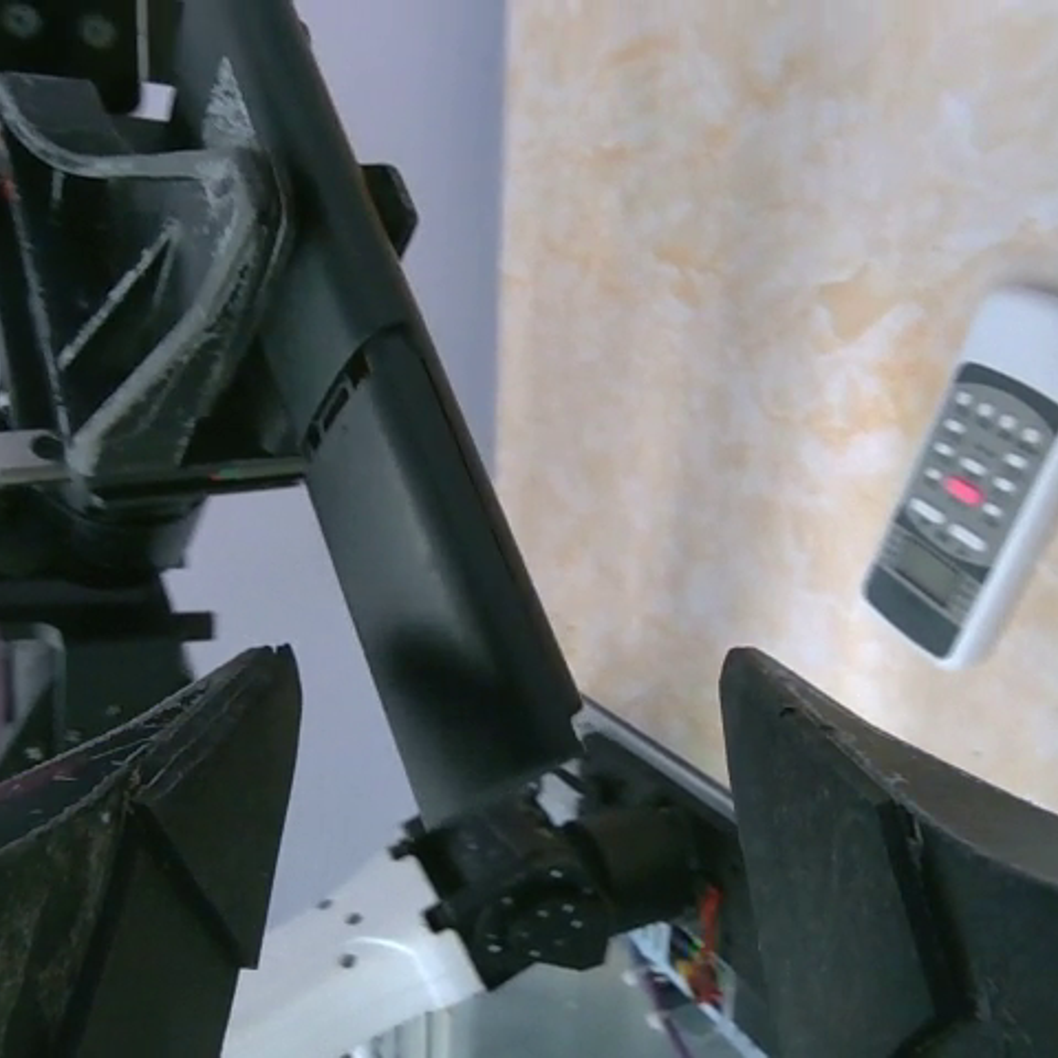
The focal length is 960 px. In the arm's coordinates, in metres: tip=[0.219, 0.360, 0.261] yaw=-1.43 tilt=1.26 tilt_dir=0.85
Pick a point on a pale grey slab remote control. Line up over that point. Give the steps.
Pale grey slab remote control: at (1052, 353)
Where the gripper would land: (504, 666)
Offset right in the image ≈ -0.064 m (as if seen from straight overhead; perspective puts the point's pixel right of the landing spot)
Offset up in the image ≈ 0.072 m
Image right, in the arm's axes = (cos(yaw), sin(yaw)) = (cos(-1.43), sin(-1.43)) = (0.140, -0.990)
Image up, in the arm's axes = (-sin(yaw), cos(yaw)) = (0.990, 0.140)
Move = offset right × image right + offset up × image up = -0.064 × (0.140, -0.990) + 0.072 × (0.990, 0.140) = (0.062, 0.073) m
Goal = tip + move = (0.219, 0.360) + (0.062, 0.073) = (0.281, 0.433) m
Distance to move = √(0.062² + 0.073²) = 0.096 m
Lined up already (within 0.02 m)? 0.096 ≥ 0.02, so no
